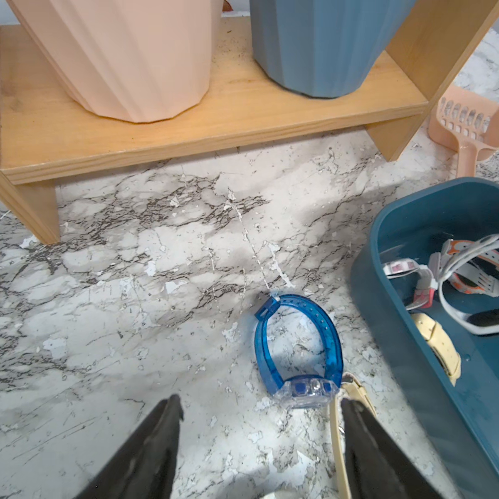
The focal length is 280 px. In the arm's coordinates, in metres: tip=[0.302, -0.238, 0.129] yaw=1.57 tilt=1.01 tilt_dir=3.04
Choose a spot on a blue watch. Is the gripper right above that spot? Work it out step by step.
Blue watch: at (297, 345)
Where the gripper would land: (234, 421)
Offset right in the picture ≈ 0.048 m
Offset up in the picture ≈ 0.049 m
Picture right, in the arm's axes = (cos(yaw), sin(yaw)) = (cos(1.57), sin(1.57)) = (0.001, 1.000)
Picture up, in the arm's axes = (-sin(yaw), cos(yaw)) = (-1.000, 0.001)
Move = offset right × picture right + offset up × picture up = 0.048 × (0.001, 1.000) + 0.049 × (-1.000, 0.001) = (-0.049, 0.048) m
New position = tip + move = (0.302, -0.238) + (-0.049, 0.048) = (0.253, -0.190) m
Distance to move = √((-0.049)² + 0.048²) = 0.069 m
Lined up (within 0.02 m)? 0.069 ≥ 0.02, so no
